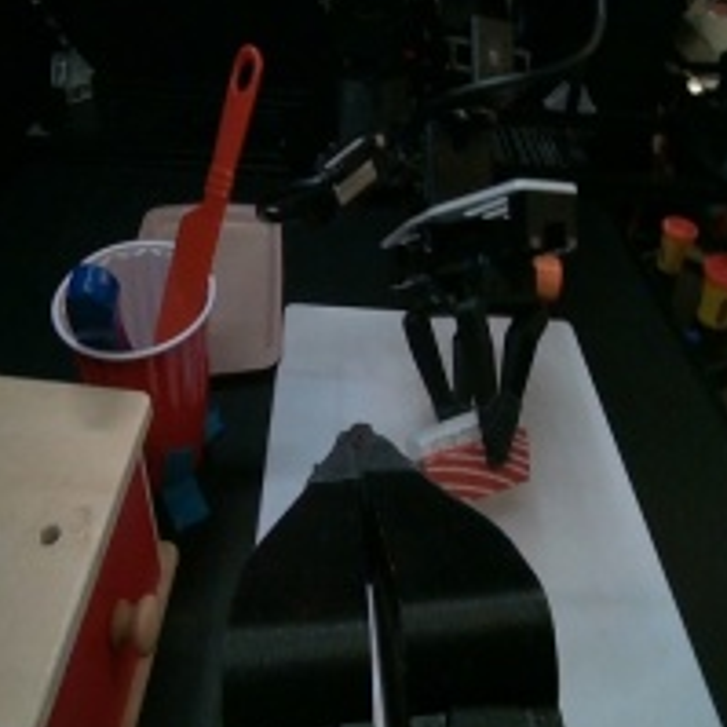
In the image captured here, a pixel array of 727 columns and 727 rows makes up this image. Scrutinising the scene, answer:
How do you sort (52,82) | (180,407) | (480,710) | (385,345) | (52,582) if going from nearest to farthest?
(480,710) → (52,582) → (180,407) → (385,345) → (52,82)

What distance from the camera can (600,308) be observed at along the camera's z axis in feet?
1.79

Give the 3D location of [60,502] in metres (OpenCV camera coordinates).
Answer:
(-0.135, 0.046, 0.248)

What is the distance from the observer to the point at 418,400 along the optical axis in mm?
449

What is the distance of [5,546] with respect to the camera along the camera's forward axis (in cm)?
23.4

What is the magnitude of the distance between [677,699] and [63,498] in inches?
13.28

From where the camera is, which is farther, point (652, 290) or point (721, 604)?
point (652, 290)

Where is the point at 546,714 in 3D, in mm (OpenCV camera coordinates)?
(23, 33, 72)

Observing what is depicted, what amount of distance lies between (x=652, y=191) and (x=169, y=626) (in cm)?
63.7

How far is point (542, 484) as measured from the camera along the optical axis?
1.354 ft

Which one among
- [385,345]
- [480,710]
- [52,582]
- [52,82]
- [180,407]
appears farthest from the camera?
[52,82]

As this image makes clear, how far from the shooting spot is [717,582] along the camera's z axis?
1.236 feet

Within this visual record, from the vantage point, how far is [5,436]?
0.27 m

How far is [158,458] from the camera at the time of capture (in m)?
0.35

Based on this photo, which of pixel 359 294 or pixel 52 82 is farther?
pixel 52 82

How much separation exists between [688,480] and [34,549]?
16.70 inches

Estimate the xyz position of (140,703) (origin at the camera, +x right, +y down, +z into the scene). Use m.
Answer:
(-0.118, 0.136, 0.298)

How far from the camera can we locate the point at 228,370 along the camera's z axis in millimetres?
447

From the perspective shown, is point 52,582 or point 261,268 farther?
point 261,268

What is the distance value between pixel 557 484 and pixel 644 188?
40.0cm

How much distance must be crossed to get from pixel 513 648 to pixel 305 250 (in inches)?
19.84

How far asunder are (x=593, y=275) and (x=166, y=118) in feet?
1.70

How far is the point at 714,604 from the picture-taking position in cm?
36.7
